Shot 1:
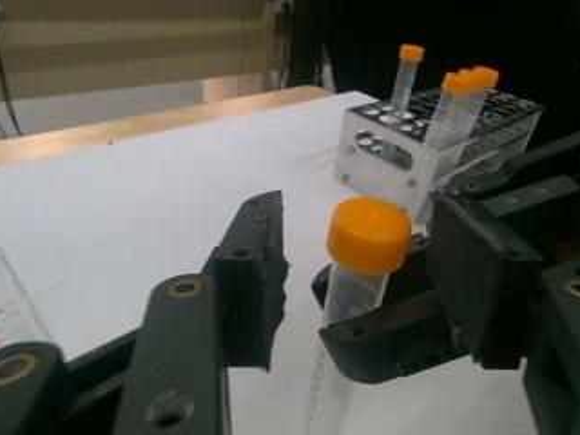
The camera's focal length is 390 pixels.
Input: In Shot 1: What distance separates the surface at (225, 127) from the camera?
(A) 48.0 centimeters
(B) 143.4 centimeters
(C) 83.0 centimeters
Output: A
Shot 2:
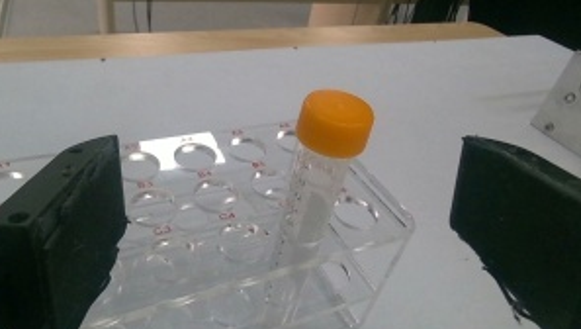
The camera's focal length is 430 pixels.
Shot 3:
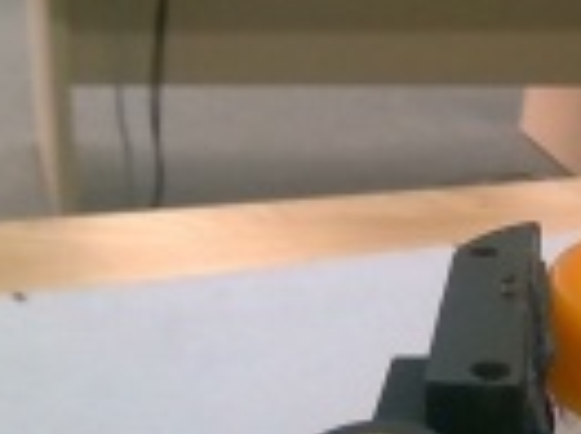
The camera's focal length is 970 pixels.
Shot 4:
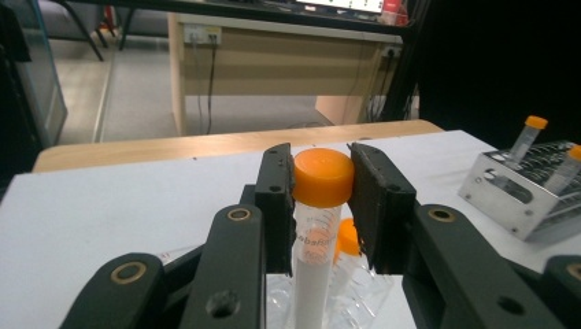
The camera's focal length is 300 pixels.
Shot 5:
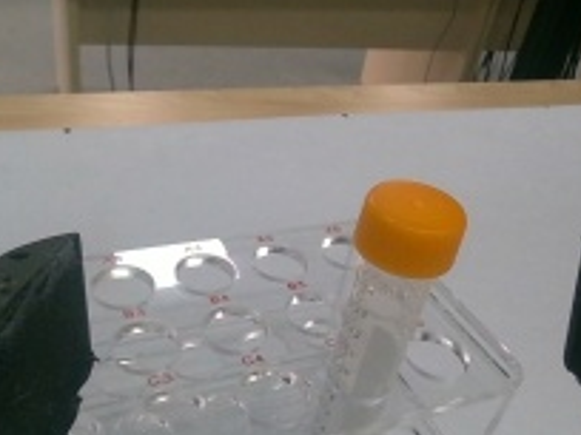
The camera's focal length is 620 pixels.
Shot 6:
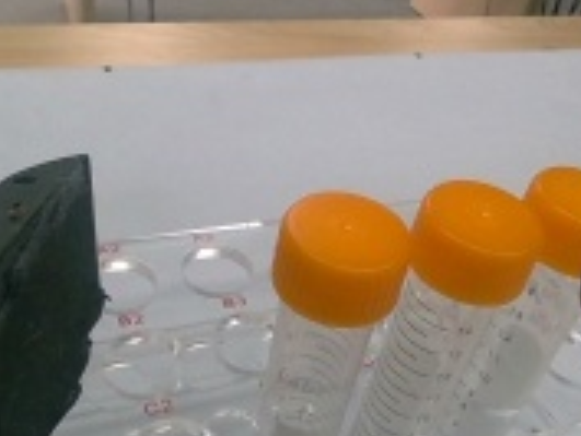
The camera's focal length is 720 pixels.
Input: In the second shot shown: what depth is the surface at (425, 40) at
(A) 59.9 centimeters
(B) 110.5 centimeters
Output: A
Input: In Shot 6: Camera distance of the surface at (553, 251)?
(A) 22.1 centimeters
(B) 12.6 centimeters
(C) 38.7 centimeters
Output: B
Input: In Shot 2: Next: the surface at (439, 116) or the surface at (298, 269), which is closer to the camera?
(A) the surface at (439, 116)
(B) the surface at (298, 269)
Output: B
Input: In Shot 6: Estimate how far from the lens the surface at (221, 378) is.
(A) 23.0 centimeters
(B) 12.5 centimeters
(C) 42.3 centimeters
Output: A
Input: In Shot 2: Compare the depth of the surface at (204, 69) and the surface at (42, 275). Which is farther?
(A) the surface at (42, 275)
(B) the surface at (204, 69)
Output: B
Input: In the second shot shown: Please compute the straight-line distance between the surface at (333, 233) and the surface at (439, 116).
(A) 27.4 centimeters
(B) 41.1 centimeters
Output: A
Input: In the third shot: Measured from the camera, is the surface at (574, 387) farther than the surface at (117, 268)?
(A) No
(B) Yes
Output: A
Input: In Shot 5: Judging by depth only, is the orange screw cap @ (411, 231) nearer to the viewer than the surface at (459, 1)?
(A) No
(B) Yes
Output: B
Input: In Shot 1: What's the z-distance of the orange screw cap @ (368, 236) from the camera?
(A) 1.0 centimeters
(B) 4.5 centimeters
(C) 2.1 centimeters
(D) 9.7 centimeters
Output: D
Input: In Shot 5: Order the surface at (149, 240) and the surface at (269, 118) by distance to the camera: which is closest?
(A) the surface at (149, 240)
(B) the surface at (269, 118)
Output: A
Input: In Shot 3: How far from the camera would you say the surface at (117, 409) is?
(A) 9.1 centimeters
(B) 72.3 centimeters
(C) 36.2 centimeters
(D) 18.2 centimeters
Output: C
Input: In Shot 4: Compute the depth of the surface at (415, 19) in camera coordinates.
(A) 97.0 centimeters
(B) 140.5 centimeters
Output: B
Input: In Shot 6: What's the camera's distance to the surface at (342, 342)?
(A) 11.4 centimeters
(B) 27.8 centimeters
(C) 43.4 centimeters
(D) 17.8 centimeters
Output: A
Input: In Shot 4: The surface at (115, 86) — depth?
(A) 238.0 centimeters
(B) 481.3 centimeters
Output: A
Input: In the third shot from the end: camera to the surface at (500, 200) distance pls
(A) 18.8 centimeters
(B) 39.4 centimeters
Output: B
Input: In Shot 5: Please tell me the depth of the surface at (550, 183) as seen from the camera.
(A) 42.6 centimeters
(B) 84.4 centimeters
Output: A
